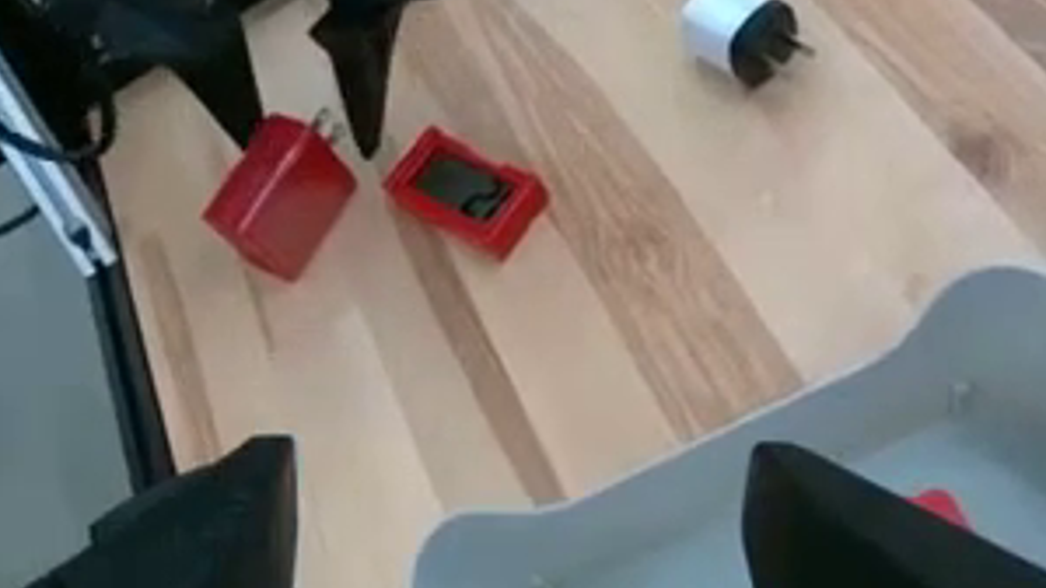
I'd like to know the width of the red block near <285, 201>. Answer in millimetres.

About 51mm.

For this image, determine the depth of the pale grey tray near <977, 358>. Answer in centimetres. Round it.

About 34cm.

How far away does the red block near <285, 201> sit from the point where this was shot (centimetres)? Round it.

About 48cm.

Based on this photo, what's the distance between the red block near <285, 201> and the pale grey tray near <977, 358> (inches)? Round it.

About 11in.

